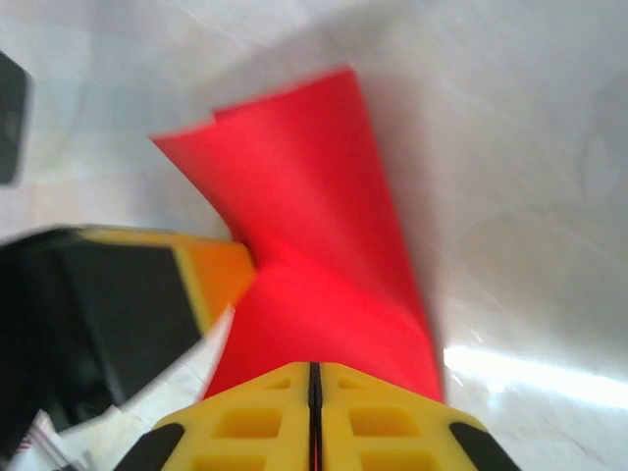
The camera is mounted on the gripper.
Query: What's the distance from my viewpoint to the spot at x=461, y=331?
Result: 11.3 cm
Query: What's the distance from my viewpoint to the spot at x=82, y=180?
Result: 26.5 cm
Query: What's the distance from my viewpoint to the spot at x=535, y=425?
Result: 10.6 cm
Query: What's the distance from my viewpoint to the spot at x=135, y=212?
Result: 22.5 cm
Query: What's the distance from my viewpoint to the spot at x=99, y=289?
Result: 12.2 cm
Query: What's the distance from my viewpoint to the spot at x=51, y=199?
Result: 31.5 cm
